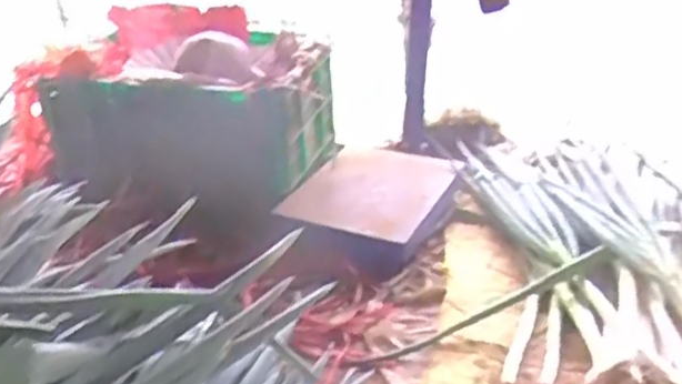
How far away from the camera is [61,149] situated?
62.04 inches

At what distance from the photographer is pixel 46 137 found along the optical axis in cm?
157.8

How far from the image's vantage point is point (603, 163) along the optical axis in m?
1.392

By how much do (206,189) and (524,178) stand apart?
0.635 m

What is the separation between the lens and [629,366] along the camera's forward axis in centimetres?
98.9

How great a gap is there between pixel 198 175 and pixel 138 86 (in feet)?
0.673

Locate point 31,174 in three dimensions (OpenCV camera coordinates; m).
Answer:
(-0.670, -0.037, 1.636)

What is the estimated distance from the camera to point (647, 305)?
1.123 metres

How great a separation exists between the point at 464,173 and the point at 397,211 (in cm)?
16.3

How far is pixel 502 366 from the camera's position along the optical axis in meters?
1.132

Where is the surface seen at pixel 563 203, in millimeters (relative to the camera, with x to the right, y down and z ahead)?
(405, 21, 1364)

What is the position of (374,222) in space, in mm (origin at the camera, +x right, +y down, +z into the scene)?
(70, 63, 1542)

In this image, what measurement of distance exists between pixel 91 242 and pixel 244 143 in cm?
40.9

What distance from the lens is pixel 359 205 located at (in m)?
1.578

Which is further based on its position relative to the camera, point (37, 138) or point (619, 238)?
point (37, 138)

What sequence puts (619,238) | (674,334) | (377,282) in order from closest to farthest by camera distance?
(674,334), (619,238), (377,282)

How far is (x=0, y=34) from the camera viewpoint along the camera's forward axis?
187.1 centimetres

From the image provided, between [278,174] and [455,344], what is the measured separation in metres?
0.496

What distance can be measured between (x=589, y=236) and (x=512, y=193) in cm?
23.4

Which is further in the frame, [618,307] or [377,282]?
[377,282]

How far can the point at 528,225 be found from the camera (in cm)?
140.2

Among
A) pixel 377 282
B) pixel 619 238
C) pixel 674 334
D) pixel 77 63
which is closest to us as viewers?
pixel 674 334

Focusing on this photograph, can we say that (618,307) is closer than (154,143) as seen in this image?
Yes
